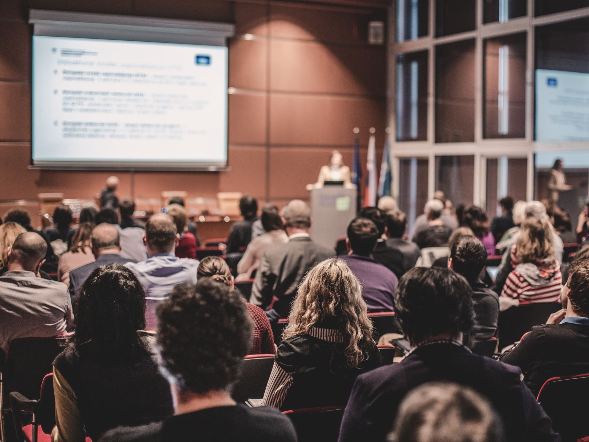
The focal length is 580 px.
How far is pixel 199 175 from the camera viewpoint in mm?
9984

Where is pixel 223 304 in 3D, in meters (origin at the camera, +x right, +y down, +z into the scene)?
(-0.16, 0.18, 1.28)

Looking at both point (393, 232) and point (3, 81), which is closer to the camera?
point (393, 232)

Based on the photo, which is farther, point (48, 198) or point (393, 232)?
point (48, 198)

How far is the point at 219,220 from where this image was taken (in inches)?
371

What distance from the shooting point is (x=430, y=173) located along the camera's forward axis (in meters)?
10.7

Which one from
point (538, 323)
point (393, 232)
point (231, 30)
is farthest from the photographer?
point (231, 30)

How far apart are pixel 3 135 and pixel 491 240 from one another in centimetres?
728

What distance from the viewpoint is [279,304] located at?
3.92 m

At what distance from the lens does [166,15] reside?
380 inches

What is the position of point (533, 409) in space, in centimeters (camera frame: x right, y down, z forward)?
(70, 55, 168)

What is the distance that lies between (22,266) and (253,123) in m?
7.49

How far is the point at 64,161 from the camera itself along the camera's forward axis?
29.9ft

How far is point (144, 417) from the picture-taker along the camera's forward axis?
1822 millimetres

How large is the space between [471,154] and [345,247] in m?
4.53

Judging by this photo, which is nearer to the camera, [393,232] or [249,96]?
[393,232]

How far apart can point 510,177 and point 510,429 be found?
854 centimetres

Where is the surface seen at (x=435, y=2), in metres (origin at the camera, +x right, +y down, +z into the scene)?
(2.56, -3.96, 10.45)

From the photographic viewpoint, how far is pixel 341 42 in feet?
36.0

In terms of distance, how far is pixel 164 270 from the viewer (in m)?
3.48

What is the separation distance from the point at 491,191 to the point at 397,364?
347 inches

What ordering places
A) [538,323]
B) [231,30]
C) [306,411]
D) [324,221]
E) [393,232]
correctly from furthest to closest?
[231,30] → [324,221] → [393,232] → [538,323] → [306,411]

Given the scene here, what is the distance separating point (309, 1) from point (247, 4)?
118 centimetres
